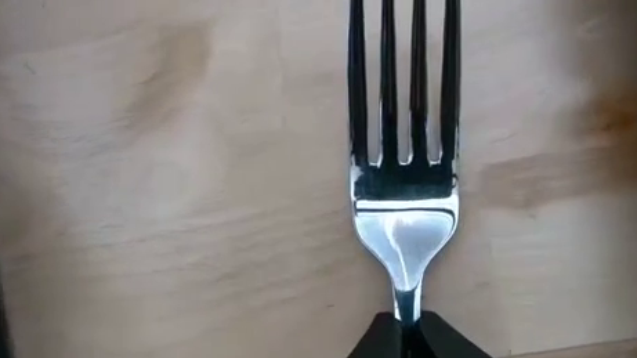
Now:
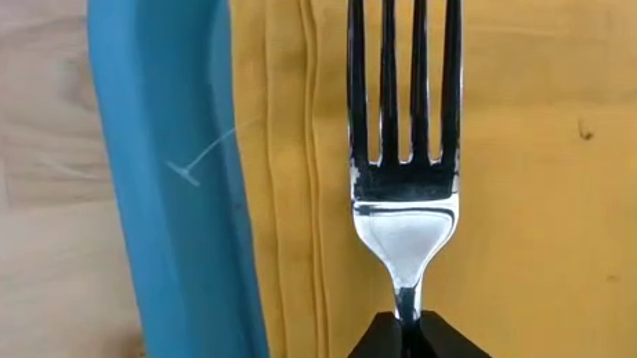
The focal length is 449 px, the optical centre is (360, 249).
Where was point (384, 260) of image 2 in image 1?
moved
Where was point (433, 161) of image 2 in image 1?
moved
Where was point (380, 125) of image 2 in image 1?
moved
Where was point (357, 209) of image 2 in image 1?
moved
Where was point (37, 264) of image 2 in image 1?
[477, 30]
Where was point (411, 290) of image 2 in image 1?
moved
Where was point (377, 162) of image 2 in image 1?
moved
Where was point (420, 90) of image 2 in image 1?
moved
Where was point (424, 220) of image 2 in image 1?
moved
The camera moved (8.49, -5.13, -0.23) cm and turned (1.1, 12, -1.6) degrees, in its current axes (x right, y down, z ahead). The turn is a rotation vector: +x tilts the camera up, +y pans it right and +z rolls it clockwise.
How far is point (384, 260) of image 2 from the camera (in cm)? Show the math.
Match in image 1: it moved, so can't triangulate
Depth by eye ≈ 9.8 cm
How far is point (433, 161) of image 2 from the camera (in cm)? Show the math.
Match in image 1: it moved, so can't triangulate
Depth by eye ≈ 9.8 cm
